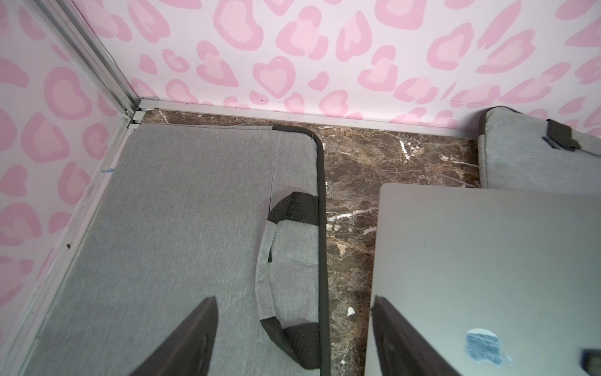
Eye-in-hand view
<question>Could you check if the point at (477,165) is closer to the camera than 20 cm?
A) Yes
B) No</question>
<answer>B)</answer>
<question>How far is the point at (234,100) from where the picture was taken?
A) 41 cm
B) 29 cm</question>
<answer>A)</answer>
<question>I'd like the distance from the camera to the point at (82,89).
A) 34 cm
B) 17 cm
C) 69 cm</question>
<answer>A)</answer>
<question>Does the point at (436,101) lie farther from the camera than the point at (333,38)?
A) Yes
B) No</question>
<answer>A)</answer>
